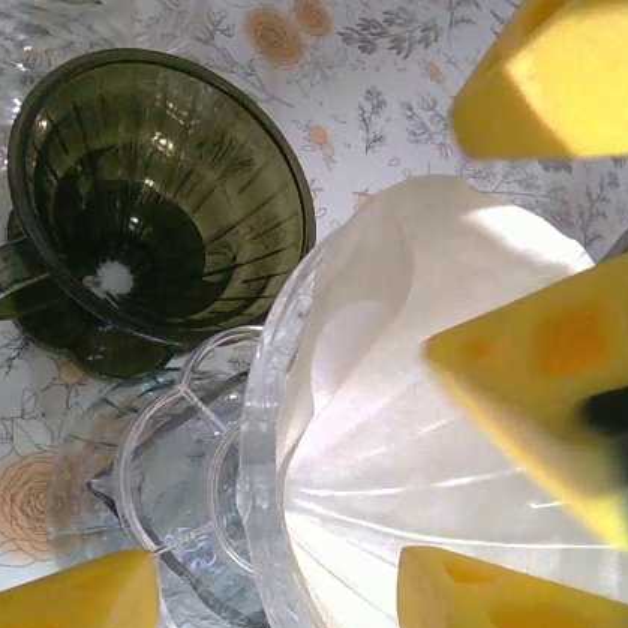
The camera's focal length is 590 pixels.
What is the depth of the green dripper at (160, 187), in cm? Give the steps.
Actual span: about 12.3 cm
Opposite edges: (80, 361), (214, 73)
Apparent span = sqrt((214 - 80)^2 + (361 - 73)^2) = 318 px
Depth = focal length * actual span / apparent span = 590 * 12.3 / 318 = 22.8 cm
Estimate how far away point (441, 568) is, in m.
0.080
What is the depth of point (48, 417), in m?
0.234
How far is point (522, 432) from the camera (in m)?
0.076
